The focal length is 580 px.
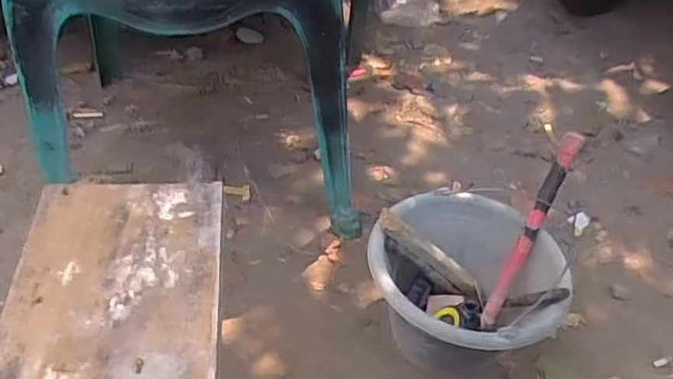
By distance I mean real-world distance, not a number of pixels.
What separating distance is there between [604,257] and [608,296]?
9.4cm

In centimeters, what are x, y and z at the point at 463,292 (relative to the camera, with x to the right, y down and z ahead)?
(18.2, 14.8, 83.8)

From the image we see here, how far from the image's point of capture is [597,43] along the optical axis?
4.887 feet

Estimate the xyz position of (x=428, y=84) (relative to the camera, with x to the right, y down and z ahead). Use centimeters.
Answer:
(20.7, -23.5, 131.0)

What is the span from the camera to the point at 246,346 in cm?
80.6

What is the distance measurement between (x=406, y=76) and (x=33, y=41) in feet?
2.727

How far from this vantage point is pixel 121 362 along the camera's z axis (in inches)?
17.19

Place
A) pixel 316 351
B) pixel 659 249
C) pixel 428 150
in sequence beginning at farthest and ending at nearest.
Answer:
pixel 428 150
pixel 659 249
pixel 316 351

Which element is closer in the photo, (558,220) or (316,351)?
(316,351)

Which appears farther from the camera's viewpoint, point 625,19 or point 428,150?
point 625,19

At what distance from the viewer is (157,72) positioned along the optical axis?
124.5 centimetres

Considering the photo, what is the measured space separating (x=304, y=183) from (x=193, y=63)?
44.5 centimetres

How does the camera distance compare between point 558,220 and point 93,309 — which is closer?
point 93,309

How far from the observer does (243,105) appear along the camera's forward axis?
120.7 cm

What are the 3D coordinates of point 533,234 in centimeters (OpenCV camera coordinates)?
(26.5, 6.0, 78.6)

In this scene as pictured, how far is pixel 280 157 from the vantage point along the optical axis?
1.101 m

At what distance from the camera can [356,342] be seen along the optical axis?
83.8 centimetres

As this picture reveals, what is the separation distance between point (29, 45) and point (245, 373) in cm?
51.0

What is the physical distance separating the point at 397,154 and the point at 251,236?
0.346 meters

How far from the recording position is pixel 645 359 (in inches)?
32.85

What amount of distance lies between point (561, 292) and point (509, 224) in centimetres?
17.6

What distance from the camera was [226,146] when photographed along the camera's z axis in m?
1.104

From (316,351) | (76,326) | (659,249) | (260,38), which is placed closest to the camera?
(76,326)
